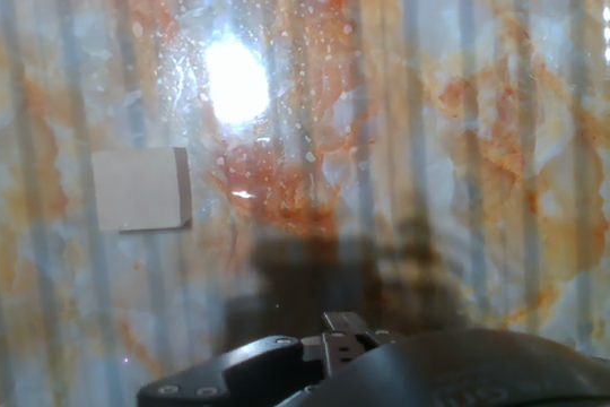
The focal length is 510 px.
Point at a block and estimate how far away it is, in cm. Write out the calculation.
Location: (141, 179)
Edges: (139, 149), (145, 229)
Apparent span = √((145 - 139)² + (229 - 149)²) = 80 px
Actual span ≈ 5.7 cm
Distance from the camera = focal length · actual span / apparent span = 510 · 5.7 / 80 = 36.3 cm
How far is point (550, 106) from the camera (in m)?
0.420
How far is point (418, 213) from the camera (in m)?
0.427
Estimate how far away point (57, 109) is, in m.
0.412
